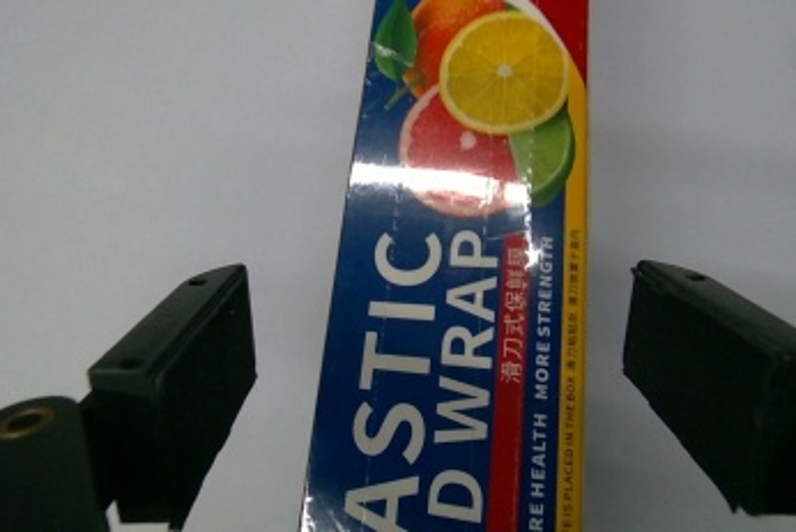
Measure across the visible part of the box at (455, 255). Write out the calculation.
True size ≈ 5.1 cm
Edge pixels: (338, 253), (584, 258)
Size in the image = √((584 − 338)² + (258 − 253)²) = 246 px
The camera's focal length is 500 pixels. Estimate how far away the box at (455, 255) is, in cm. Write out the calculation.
Depth = focal length × true size ÷ size in the image = 500 × 5.1 ÷ 246 = 10.4 cm
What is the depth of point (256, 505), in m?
0.154
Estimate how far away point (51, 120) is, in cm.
20.4
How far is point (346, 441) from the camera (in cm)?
9.7
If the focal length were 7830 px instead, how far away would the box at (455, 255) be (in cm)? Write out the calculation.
Depth = focal length × true size ÷ size in the image = 7830 × 5.1 ÷ 246 = 162.3 cm
